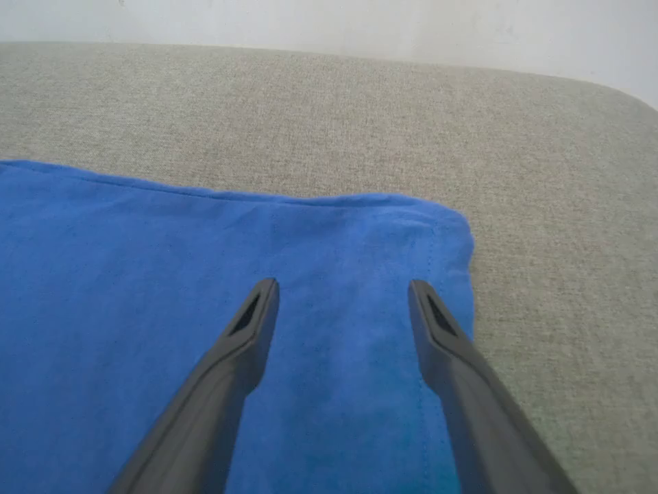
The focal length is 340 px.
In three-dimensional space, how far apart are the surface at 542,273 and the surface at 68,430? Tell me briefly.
The real-world distance between the surface at 542,273 and the surface at 68,430 is approximately 0.189 m.
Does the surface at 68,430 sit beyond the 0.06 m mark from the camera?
yes
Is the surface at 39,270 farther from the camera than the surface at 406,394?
yes
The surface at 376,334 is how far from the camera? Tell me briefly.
The surface at 376,334 is at a depth of 0.124 m.
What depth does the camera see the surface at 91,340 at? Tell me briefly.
In camera coordinates, the surface at 91,340 has a depth of 0.121 m.
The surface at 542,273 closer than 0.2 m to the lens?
yes
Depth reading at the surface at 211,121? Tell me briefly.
The surface at 211,121 sits 0.202 m from the camera.
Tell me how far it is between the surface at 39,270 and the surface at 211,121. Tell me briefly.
Taking depth into account, the surface at 39,270 and the surface at 211,121 are 0.116 m apart.
